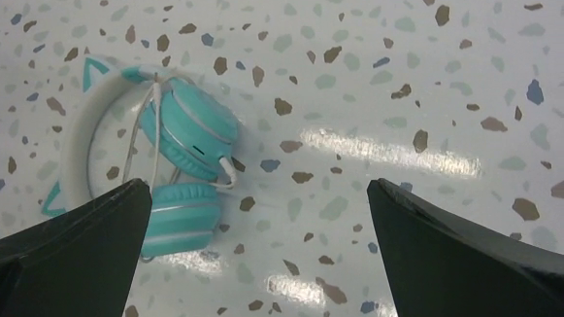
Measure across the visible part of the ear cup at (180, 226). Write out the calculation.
Real span ≈ 5.2 cm
Endpoints: (175, 185), (183, 251)
Apparent span = √((183 - 175)² + (251 - 185)²) = 66 px
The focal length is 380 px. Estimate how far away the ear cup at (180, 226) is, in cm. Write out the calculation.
Distance = focal length × real span / apparent span = 380 × 5.2 / 66 = 29.9 cm
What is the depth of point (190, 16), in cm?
40.3
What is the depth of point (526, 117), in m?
0.322
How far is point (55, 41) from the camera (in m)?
0.434
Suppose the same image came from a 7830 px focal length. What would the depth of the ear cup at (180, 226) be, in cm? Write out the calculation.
Distance = focal length × real span / apparent span = 7830 × 5.2 / 66 = 616.9 cm
